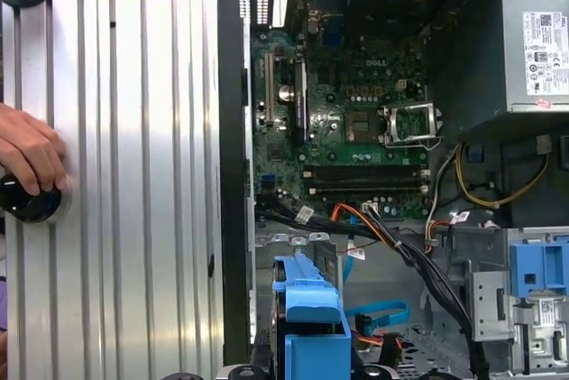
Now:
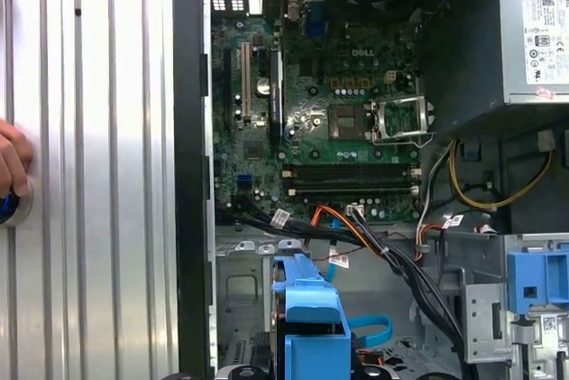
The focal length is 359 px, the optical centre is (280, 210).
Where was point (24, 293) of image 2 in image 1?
[64, 284]
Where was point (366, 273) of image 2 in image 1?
[381, 264]
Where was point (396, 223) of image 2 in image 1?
[406, 219]
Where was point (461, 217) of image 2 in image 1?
[467, 213]
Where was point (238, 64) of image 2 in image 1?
[261, 73]
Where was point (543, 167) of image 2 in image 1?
[541, 168]
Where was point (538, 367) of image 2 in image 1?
[537, 345]
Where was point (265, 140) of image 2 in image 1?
[286, 143]
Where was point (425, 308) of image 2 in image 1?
[436, 294]
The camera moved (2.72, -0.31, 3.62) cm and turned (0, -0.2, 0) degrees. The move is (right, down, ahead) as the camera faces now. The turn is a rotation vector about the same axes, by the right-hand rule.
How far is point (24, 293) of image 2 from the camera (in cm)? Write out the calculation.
In image 1: (64, 284)
Lens distortion: small
Without the rotation = (64, 284) rotated by (0, 0.2, 0) degrees = (66, 284)
Disparity in x = 66 - 24 = 42 px
Pixels from centre = 66 - 280 = -214 px
Depth = (focal length · move right - pixels from centre · move ahead) / disparity = (359 · 2.72 - (-214) · 3.62) / 42 = (976.48 - (-774.68)) / 42 = 1751.16 / 42 = 41.7 cm
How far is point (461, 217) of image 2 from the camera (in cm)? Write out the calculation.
In image 1: (467, 213)
Lens distortion: small
Without the rotation = (467, 213) rotated by (0, 0.2, 0) degrees = (469, 213)
Disparity in x = 469 - 461 = 8 px, too small to triangulate
Estimated depth ≈ 34.6 cm
